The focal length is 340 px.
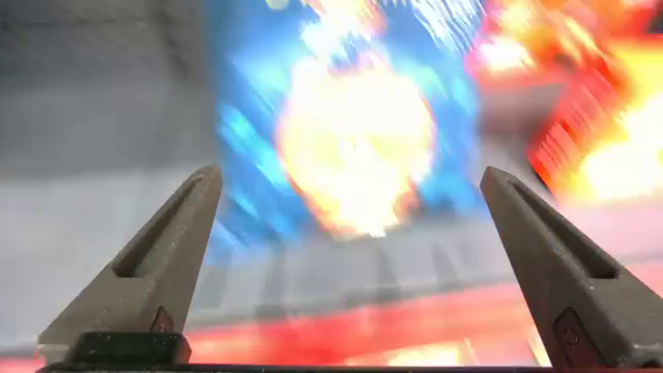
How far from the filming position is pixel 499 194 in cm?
11.1

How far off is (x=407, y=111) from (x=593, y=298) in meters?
0.141

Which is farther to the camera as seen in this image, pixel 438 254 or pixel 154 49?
pixel 154 49

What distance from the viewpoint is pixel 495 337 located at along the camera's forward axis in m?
0.204

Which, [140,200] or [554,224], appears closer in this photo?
[554,224]

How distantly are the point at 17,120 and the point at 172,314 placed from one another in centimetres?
38.8

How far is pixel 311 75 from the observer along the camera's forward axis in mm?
178

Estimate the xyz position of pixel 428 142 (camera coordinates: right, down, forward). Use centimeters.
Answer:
(5.9, -2.6, 20.5)

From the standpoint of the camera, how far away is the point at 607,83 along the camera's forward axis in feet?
0.731

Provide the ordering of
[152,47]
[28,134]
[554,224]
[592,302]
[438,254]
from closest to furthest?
[592,302]
[554,224]
[438,254]
[28,134]
[152,47]

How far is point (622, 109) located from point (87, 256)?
37.3 centimetres

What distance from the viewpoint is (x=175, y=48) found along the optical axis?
1.261 ft

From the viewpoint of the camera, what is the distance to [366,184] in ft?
0.671

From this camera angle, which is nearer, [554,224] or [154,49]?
[554,224]

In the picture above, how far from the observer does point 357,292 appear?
0.708ft

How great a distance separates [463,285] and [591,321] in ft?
0.516

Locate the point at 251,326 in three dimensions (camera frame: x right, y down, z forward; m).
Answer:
(-0.047, 0.085, 0.202)

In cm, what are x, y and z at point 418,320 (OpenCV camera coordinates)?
(5.4, 8.3, 20.7)

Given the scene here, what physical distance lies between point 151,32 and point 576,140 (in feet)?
1.376

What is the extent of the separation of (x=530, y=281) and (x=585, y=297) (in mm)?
21

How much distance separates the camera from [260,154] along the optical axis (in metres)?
0.189

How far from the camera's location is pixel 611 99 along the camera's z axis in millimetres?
222

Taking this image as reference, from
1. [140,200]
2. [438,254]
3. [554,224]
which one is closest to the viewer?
[554,224]
